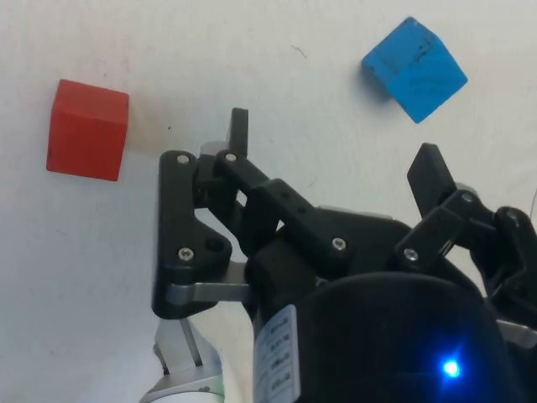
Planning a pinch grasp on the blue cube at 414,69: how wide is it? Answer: Edge to edge, the blue cube at 414,69 spans 7 cm.
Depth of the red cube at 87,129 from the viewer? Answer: The distance between the lens and the red cube at 87,129 is 35 cm.
